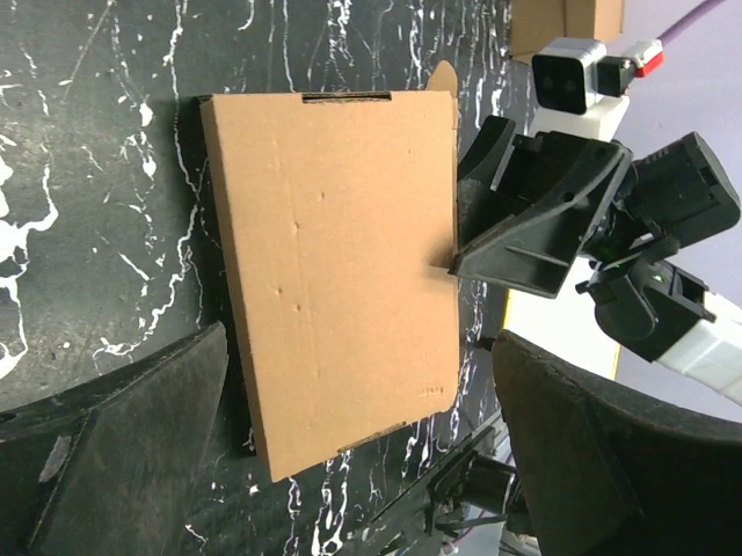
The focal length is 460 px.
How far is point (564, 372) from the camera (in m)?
0.102
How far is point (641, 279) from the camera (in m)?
0.342
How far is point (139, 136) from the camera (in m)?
0.194
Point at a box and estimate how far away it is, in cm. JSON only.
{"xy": [542, 22], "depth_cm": 51.6}
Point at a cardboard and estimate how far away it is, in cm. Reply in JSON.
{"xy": [333, 184], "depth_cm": 23.5}
